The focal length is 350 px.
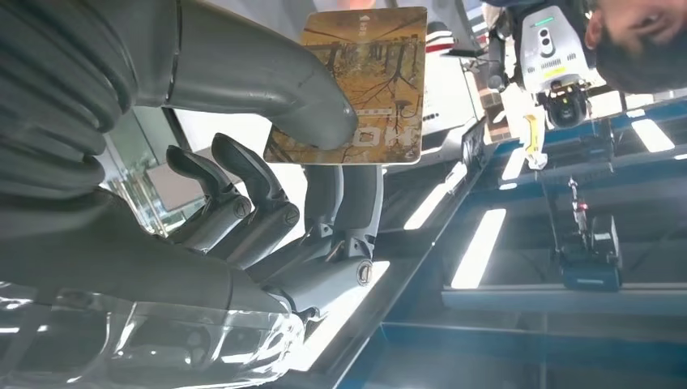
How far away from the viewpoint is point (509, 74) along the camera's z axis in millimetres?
1688

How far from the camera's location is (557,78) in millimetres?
1487
